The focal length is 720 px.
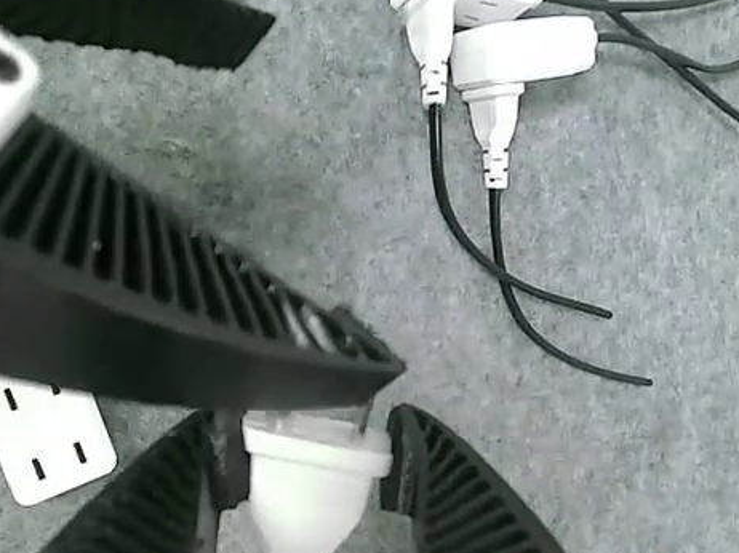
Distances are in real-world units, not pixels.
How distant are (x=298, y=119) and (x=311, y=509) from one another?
0.619 ft

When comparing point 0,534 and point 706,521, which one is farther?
point 706,521

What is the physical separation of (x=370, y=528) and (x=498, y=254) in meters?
0.123

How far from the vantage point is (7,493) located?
227 millimetres

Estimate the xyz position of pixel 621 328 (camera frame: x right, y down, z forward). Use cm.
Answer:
(11.4, 2.4, 33.5)

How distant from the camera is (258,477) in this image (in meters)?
0.116

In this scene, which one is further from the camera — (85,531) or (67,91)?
(67,91)

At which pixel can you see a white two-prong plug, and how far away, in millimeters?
[312, 488], 116 millimeters

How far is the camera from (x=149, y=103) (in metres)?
0.255

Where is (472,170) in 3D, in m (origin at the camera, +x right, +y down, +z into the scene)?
(0.043, -0.045, 0.308)

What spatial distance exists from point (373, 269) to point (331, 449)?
173 millimetres

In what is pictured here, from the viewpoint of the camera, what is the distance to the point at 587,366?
32.3 centimetres

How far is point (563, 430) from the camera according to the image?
318 millimetres

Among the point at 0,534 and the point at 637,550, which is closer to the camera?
the point at 0,534

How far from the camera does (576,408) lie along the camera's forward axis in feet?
1.056

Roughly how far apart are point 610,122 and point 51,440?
0.269 meters

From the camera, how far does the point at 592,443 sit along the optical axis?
1.064ft

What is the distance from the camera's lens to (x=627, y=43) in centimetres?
34.4
